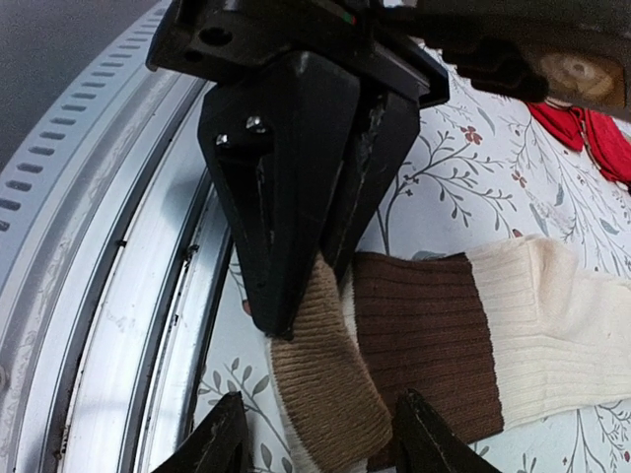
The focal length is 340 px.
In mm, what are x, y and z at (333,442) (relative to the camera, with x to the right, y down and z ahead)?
(5, 63, 88)

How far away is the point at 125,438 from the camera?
85 millimetres

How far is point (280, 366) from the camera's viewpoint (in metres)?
0.095

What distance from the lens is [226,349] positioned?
110mm

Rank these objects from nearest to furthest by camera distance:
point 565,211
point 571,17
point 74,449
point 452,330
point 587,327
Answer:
1. point 571,17
2. point 74,449
3. point 452,330
4. point 587,327
5. point 565,211

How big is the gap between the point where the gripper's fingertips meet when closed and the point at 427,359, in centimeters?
4.9

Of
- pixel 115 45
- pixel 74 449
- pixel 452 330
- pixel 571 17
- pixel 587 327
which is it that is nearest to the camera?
pixel 571 17

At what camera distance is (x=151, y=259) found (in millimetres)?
119

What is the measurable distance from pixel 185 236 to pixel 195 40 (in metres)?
0.080

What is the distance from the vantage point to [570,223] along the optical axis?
0.649 ft

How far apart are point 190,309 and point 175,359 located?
19 millimetres

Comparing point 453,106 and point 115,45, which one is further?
point 453,106

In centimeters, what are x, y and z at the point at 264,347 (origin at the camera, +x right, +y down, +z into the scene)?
(-1.9, 4.0, 11.4)

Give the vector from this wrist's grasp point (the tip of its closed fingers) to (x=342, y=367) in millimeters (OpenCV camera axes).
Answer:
(6, -13, 1)

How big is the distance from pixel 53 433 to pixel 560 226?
0.294 meters

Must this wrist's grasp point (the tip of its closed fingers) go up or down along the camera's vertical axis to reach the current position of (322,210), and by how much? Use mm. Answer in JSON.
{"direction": "up", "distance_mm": 58}

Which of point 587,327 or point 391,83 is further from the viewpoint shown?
point 587,327

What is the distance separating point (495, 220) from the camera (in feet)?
0.574

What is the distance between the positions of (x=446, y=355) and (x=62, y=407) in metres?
0.146

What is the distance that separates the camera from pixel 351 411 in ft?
0.299

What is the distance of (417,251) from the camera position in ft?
0.493

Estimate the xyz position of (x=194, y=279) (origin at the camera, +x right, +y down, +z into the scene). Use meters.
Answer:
(-0.046, 0.017, 0.120)

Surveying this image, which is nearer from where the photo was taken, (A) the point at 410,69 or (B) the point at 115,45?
(A) the point at 410,69

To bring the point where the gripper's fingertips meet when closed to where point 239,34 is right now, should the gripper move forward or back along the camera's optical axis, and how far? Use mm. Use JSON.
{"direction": "back", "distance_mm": 27}

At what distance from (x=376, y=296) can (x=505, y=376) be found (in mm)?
75

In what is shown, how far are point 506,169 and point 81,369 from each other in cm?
25.9

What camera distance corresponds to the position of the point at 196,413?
0.316ft
